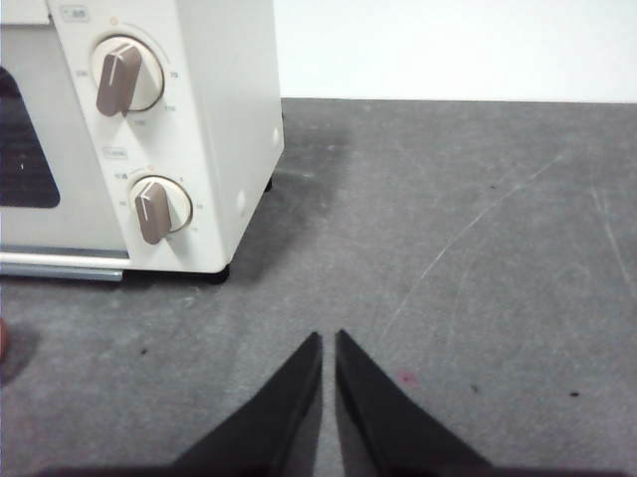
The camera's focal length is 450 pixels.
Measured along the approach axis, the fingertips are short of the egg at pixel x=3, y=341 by 11.7 cm.
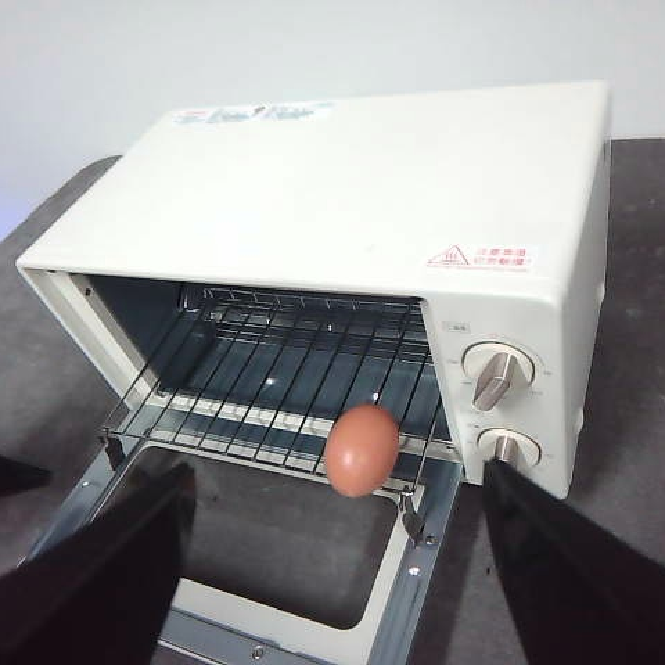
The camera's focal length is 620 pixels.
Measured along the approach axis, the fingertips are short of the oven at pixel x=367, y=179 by 28.6 cm.
